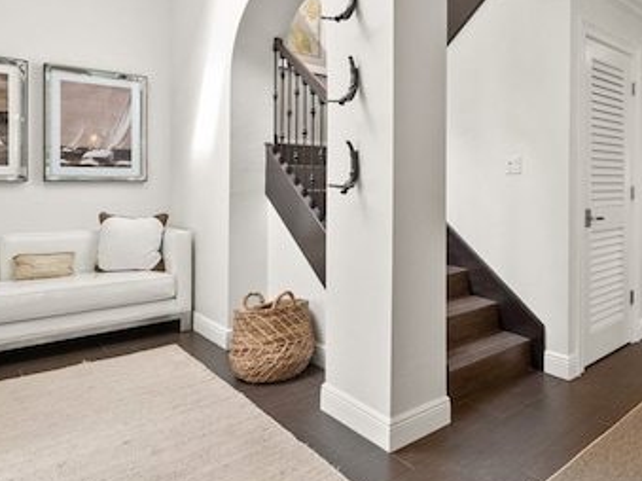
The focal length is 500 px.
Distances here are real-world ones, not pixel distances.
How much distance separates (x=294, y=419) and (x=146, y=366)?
1239mm

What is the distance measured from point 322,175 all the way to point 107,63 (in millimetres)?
2175

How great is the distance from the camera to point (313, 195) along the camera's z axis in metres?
3.30

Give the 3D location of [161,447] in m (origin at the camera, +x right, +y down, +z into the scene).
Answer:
(-0.61, 0.84, 2.40)

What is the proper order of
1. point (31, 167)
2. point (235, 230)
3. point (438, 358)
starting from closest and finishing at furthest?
point (438, 358)
point (235, 230)
point (31, 167)

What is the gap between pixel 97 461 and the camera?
7.68 ft

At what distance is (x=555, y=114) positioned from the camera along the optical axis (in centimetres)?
264

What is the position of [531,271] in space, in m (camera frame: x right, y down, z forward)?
(1.28, 0.19, 2.89)

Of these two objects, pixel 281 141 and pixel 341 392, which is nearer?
pixel 341 392

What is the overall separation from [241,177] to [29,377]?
161 centimetres

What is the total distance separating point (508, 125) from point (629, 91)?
3.25 ft

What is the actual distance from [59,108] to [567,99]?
149 inches

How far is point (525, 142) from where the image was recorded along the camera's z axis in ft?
9.28

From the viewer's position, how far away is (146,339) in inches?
159

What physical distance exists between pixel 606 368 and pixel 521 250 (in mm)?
876

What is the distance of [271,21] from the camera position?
3.50m

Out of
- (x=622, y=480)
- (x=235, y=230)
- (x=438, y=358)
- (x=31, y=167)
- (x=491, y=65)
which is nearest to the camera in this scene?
(x=622, y=480)

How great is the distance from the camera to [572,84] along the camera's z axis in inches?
101

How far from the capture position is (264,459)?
7.28 ft

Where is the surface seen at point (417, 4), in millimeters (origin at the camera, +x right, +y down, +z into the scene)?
(423, -1036, 2073)

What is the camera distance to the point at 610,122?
2885 mm

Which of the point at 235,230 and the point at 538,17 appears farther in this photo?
the point at 235,230

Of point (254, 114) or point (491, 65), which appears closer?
point (491, 65)
